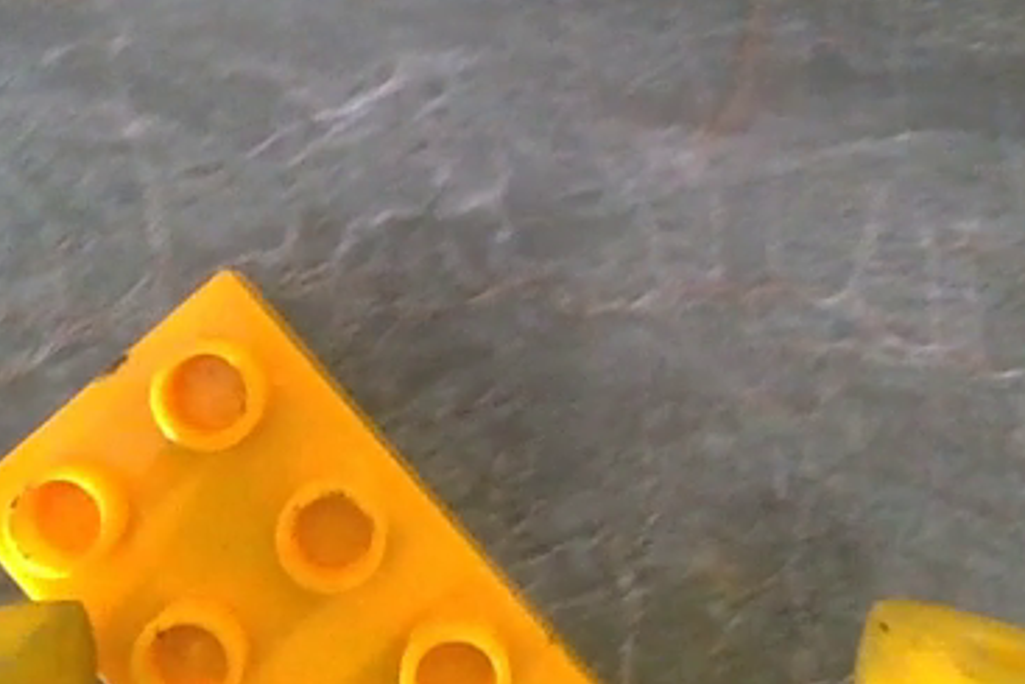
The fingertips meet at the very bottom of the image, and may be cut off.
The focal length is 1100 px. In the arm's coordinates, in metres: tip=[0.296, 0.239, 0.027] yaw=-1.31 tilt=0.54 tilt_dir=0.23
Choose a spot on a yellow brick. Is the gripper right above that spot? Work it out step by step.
Yellow brick: at (325, 618)
Going straight down, the gripper lands at: (479, 655)
Error right in the image ~ -0.014 m
Error up in the image ~ 0.003 m
Image right, in the arm's axes = (cos(yaw), sin(yaw)) = (cos(-1.31), sin(-1.31)) = (0.258, -0.966)
Image up, in the arm's axes = (-sin(yaw), cos(yaw)) = (0.966, 0.258)
Move = error right * image right + error up * image up = -0.014 * (0.258, -0.966) + 0.003 * (0.966, 0.258) = (-0.001, 0.014) m
New position = tip + move = (0.296, 0.239) + (-0.001, 0.014) = (0.295, 0.253) m
Length of the move = sqrt((-0.001)**2 + 0.014**2) = 0.014 m
Lined up (within 0.02 m)? 0.014 < 0.02, so yes
